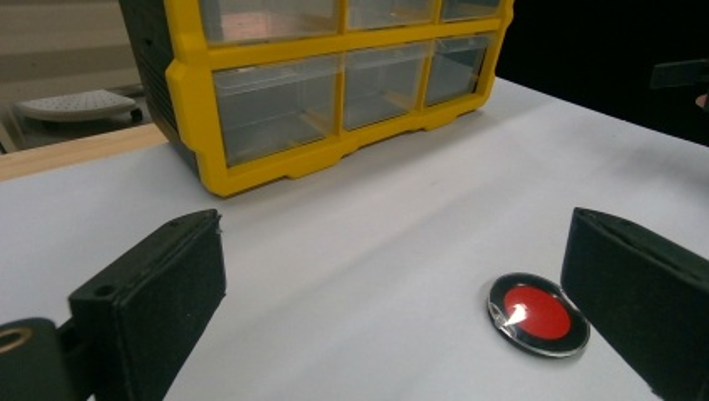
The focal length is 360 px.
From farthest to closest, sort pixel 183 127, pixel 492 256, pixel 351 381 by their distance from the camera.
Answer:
pixel 492 256
pixel 183 127
pixel 351 381

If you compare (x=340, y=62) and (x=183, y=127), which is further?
(x=340, y=62)

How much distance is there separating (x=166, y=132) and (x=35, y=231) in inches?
4.81

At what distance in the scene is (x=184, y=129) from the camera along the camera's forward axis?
0.826 ft

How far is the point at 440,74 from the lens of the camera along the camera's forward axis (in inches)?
16.98

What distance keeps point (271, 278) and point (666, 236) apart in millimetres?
336

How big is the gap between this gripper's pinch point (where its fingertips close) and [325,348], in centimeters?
12.7

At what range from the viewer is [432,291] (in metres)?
0.249

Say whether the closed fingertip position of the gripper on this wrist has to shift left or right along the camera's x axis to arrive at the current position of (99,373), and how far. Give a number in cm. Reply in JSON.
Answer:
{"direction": "left", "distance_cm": 5.0}

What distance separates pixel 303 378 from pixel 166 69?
0.227m

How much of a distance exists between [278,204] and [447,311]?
162 mm

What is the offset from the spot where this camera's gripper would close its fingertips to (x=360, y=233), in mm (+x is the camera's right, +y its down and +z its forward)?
(-5, 18, 178)

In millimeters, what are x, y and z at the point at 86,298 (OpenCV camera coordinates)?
(-41, 15, 55)

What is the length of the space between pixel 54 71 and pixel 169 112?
1.167 metres

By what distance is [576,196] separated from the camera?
356 millimetres

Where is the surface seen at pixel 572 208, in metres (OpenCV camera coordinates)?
(0.205, 0.007, 0.340)

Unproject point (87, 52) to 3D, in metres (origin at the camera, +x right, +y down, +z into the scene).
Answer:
(-0.842, -0.468, 1.135)

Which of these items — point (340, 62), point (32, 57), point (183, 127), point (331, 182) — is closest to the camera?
point (183, 127)

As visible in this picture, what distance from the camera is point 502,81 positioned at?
24.76 inches

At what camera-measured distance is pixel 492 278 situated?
0.860 ft

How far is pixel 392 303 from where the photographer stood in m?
0.239

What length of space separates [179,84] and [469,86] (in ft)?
1.226

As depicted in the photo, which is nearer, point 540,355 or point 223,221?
point 540,355

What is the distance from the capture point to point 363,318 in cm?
22.8

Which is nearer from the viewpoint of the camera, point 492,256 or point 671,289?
point 671,289

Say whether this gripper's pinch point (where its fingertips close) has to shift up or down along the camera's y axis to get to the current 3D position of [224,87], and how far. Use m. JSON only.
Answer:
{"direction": "up", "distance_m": 0.086}

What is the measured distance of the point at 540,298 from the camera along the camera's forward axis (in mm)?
242
